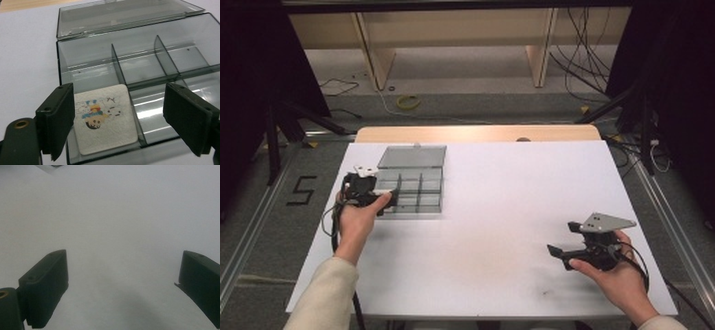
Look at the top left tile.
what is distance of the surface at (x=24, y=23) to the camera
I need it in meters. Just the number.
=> 0.242
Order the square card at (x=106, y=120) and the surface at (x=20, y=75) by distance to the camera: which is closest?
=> square card at (x=106, y=120)
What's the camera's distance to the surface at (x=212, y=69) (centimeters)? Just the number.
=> 16.8
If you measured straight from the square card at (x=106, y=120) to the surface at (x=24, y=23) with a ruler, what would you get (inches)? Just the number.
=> 8.5
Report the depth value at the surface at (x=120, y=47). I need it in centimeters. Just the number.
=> 19.4
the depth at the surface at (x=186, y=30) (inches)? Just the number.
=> 7.6
